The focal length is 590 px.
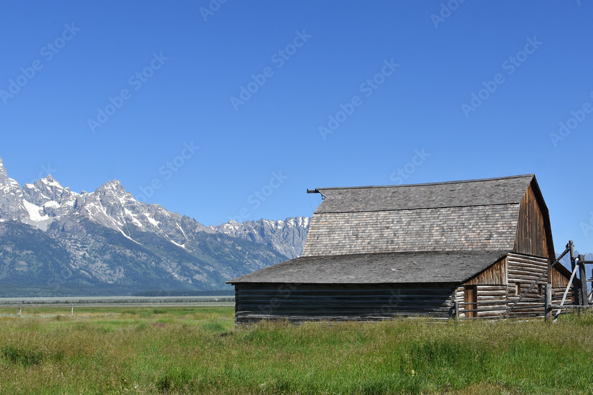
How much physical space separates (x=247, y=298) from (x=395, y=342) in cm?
1672

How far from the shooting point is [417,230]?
32.8 metres

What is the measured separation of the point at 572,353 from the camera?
1144cm

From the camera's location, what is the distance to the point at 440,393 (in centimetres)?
894

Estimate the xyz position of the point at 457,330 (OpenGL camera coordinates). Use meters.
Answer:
(4.05, -3.34, -14.69)

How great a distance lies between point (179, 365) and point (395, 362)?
14.0 feet

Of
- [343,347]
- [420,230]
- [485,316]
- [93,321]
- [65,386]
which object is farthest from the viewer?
[93,321]

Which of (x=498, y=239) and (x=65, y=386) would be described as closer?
(x=65, y=386)

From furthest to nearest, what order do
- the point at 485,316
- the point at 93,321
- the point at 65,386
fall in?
1. the point at 93,321
2. the point at 485,316
3. the point at 65,386

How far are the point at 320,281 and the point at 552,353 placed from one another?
1555 cm

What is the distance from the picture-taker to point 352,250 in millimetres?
33410

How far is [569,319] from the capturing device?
1873 cm

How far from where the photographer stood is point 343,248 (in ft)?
111

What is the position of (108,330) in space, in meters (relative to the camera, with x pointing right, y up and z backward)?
(-10.18, -7.19, -32.10)

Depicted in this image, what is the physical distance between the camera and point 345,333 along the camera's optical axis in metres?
17.6

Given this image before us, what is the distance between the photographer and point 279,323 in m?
21.7

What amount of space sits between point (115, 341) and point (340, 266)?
14896mm

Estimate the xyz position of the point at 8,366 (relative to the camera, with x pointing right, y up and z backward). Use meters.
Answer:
(-5.76, -3.39, -11.92)

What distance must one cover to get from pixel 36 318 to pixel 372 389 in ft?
144

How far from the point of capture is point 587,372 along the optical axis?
996cm

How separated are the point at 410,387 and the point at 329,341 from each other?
22.7ft

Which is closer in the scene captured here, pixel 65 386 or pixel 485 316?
pixel 65 386

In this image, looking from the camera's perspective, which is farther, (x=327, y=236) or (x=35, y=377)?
(x=327, y=236)
